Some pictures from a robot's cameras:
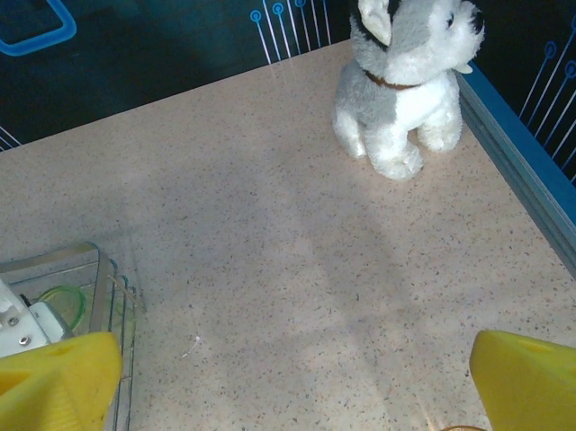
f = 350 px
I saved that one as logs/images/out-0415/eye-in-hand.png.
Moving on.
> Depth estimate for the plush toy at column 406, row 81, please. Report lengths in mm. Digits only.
334
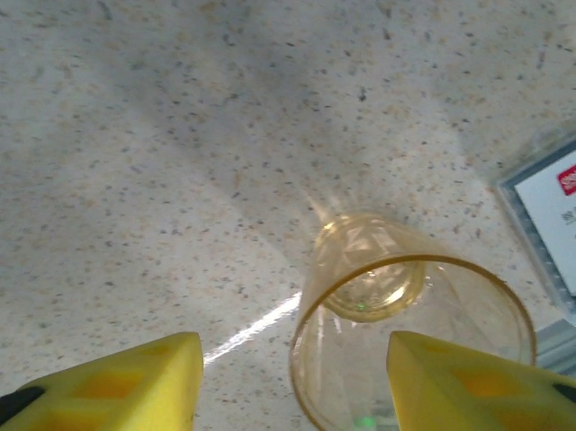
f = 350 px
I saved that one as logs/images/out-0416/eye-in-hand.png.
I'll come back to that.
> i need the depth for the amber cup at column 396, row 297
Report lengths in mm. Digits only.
182
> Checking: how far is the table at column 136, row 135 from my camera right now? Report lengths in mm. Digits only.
167
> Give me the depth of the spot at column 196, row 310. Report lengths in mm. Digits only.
191
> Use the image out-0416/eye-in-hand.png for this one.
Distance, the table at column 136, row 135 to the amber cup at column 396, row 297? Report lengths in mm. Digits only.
153
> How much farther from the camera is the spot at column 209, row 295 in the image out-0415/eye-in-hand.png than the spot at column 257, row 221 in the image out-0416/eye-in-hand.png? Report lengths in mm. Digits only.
236
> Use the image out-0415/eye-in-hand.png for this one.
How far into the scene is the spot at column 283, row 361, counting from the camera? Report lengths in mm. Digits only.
354
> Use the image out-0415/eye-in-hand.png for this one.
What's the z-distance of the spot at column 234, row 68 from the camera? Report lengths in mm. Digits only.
620
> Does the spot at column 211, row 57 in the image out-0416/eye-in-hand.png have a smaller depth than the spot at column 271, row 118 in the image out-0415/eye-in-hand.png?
Yes
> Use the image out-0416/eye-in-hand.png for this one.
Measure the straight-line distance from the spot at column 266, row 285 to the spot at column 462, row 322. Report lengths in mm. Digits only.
106
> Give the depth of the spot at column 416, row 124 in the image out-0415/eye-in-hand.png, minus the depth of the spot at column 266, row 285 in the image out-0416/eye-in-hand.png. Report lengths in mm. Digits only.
208
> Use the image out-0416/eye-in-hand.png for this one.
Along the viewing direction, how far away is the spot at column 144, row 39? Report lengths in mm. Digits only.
156
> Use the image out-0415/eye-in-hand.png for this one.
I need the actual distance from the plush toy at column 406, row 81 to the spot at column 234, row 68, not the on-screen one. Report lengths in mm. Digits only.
379
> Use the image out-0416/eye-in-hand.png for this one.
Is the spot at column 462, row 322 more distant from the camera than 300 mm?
No
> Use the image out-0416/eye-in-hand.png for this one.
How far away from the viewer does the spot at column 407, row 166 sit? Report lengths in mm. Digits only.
166
